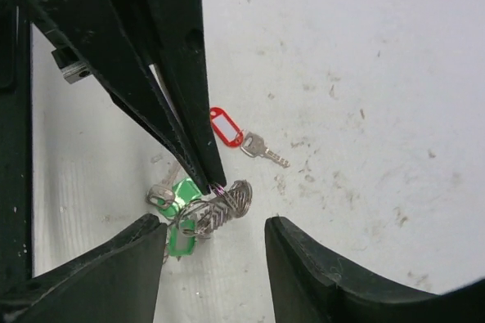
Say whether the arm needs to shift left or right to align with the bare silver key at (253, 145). right
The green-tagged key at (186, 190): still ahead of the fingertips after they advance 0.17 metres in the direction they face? no
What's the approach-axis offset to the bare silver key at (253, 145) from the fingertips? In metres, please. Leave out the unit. 0.177
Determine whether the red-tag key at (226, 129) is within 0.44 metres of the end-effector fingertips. yes
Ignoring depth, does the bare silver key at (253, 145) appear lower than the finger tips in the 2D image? no
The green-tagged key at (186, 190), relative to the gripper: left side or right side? left
